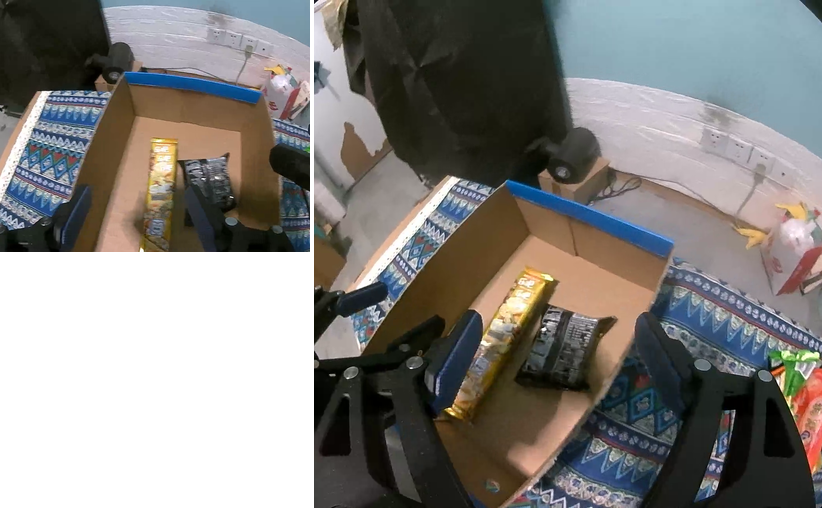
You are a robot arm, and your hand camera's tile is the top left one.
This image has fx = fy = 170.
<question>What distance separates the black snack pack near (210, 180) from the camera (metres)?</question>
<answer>roughly 0.235 m</answer>
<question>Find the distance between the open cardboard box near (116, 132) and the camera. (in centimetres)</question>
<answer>roughly 26.0 cm</answer>
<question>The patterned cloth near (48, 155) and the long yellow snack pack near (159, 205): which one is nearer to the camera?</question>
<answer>the long yellow snack pack</answer>
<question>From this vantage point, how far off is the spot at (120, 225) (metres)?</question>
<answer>roughly 0.227 m</answer>
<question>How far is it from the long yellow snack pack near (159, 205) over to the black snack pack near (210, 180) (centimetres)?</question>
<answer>roughly 8.4 cm</answer>
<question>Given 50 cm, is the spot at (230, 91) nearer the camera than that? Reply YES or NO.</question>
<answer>YES</answer>
